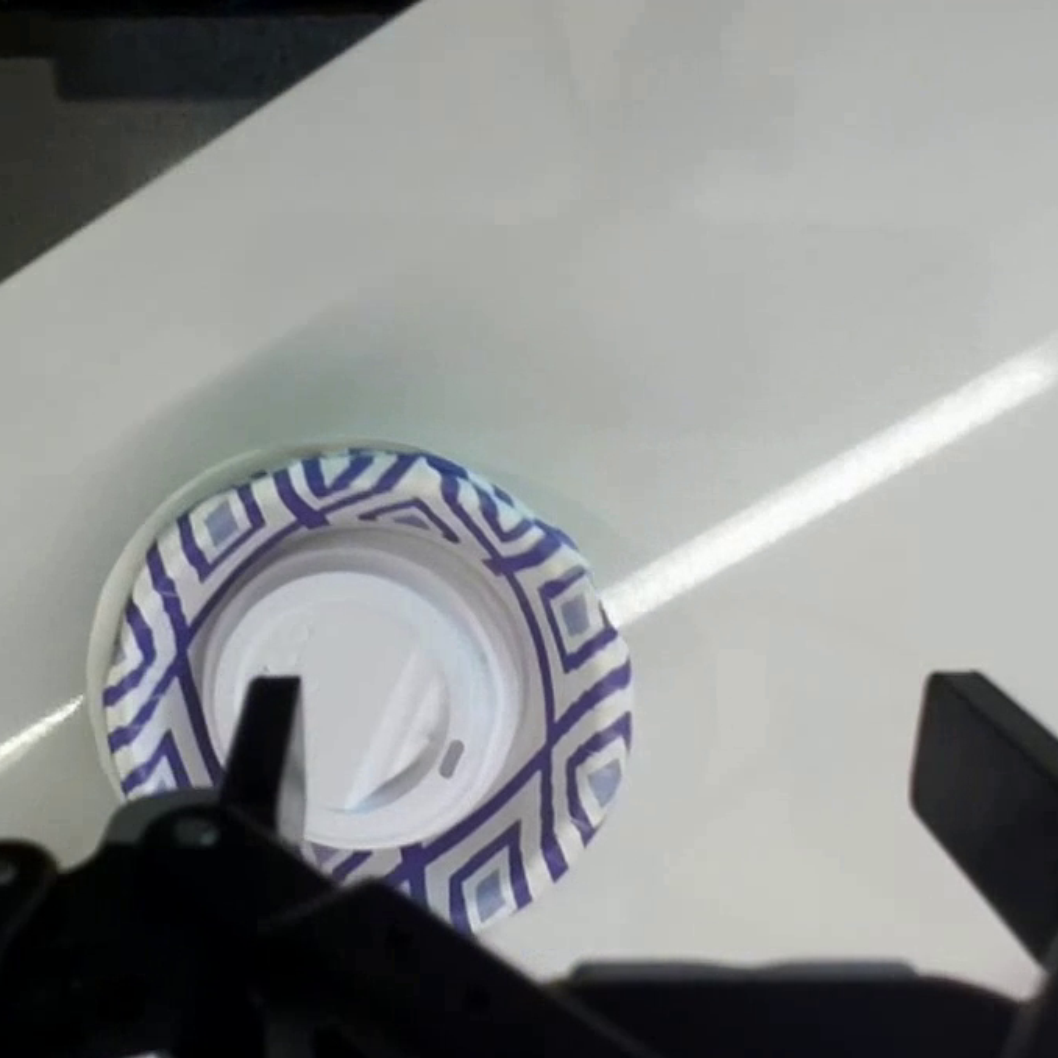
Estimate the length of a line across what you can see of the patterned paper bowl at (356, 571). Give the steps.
Physical size ≈ 15.0 cm
Edges: (137, 569), (625, 761)
Apparent size = √((625 - 137)² + (761 - 569)²) = 524 px
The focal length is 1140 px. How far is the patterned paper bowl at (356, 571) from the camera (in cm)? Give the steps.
Distance from the camera = focal length × physical size / apparent size = 1140 × 15.0 / 524 = 32.6 cm
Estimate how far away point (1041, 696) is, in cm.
39.3
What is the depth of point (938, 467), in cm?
37.7
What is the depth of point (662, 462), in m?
0.38
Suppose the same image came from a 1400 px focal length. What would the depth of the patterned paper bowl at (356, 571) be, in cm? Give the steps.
Distance from the camera = focal length × physical size / apparent size = 1400 × 15.0 / 524 = 40.1 cm
